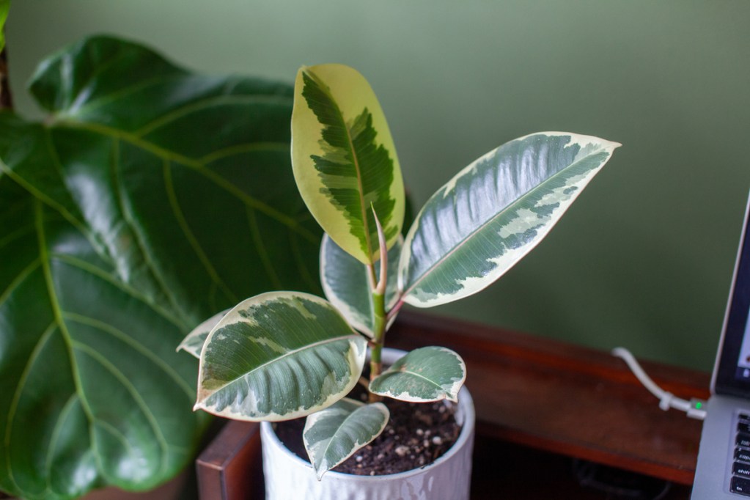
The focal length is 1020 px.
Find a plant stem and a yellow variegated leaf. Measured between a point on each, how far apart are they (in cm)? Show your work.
Plant stem: pixel (379, 309), depth ≈ 58.6 cm
Yellow variegated leaf: pixel (346, 159), depth ≈ 55.5 cm
Offset across the image ≈ 8.6 cm
Depth offset = 58.6 − 55.5 = 3.1 cm
Total distance = √(offset across the image² + depth offset²) = √(8.6² + 3.1²) = 9.1 cm
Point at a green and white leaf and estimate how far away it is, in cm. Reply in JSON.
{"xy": [494, 214], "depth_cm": 54.9}
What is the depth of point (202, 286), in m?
0.71
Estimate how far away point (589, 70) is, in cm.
72.9
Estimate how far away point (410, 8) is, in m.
0.77
